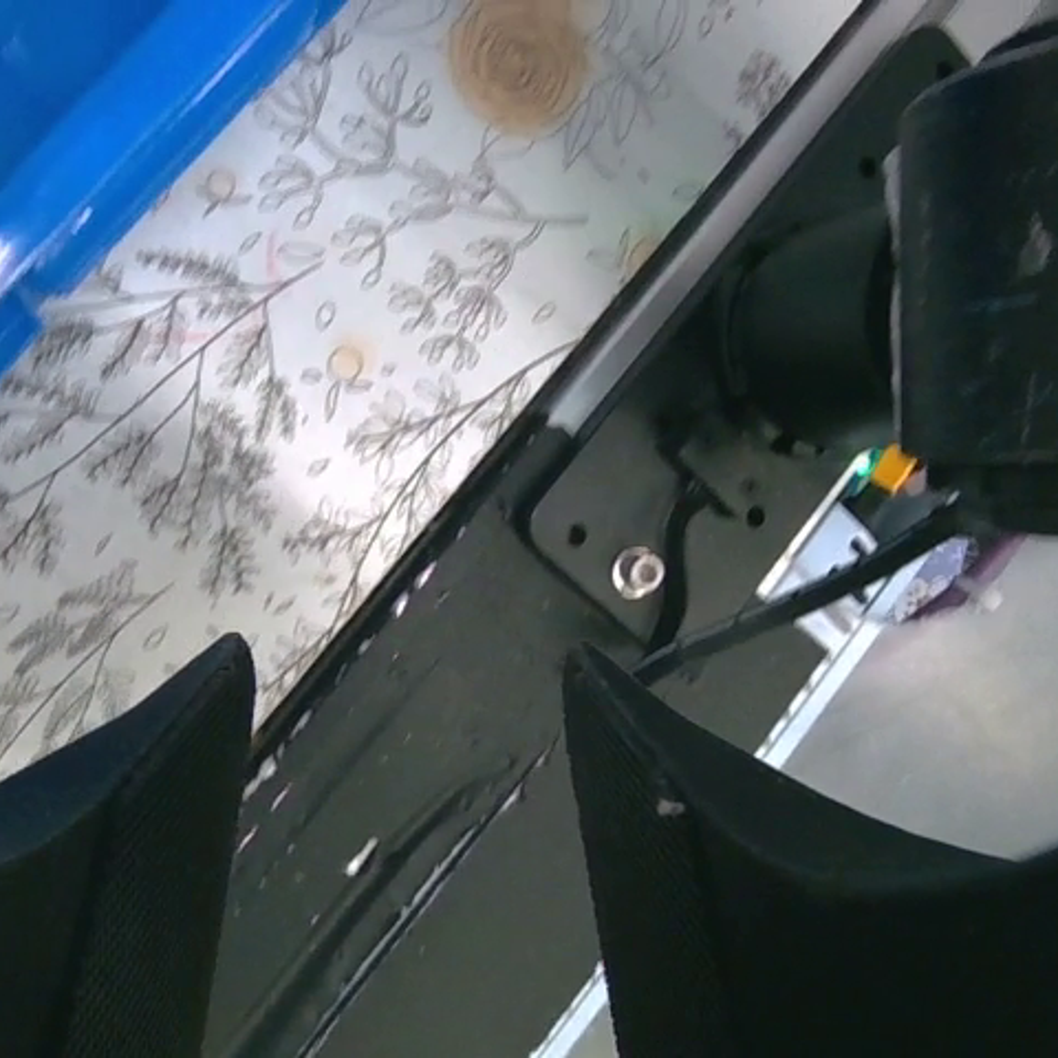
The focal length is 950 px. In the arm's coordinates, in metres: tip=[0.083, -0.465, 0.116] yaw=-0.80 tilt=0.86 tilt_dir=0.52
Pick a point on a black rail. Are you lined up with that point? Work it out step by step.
Black rail: pixel (455, 750)
Going straight down, the gripper lands at: (303, 589)
Gap right in the picture ~ 0.042 m
Gap up in the picture ~ -0.046 m
Picture right, in the arm's axes = (cos(yaw), sin(yaw)) = (cos(-0.80), sin(-0.80)) = (0.697, -0.717)
Picture up, in the arm's axes = (-sin(yaw), cos(yaw)) = (0.717, 0.697)
Move = gap right * picture right + gap up * picture up = 0.042 * (0.697, -0.717) + (-0.046) * (0.717, 0.697) = (-0.004, -0.062) m
New position = tip + move = (0.083, -0.465) + (-0.004, -0.062) = (0.079, -0.527) m
Distance to move = sqrt((-0.004)**2 + (-0.062)**2) = 0.062 m
Lined up (within 0.02 m)? 0.062 >= 0.02, so no
